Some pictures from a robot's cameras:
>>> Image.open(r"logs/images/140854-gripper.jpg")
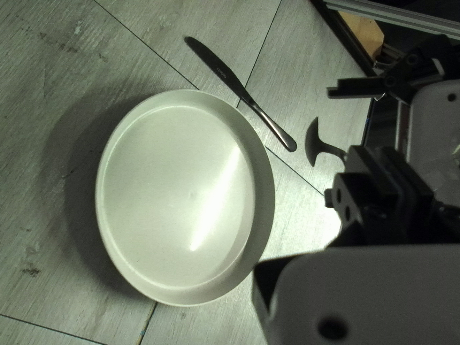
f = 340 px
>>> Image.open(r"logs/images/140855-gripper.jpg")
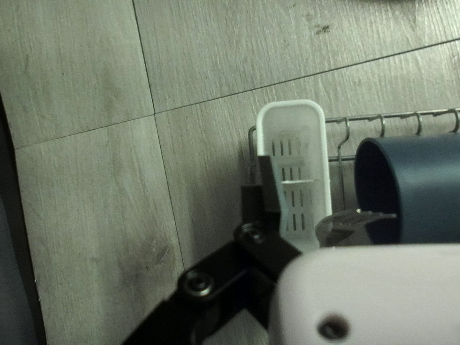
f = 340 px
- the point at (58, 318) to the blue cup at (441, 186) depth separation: 5.7 inches
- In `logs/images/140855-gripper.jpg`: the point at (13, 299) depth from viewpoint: 14.9 inches
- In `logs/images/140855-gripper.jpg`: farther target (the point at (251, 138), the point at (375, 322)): the point at (251, 138)
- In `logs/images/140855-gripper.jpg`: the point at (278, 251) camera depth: 3.9 inches
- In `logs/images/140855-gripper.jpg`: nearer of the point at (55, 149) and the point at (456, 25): the point at (456, 25)
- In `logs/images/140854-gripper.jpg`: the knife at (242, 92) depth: 20.1 inches
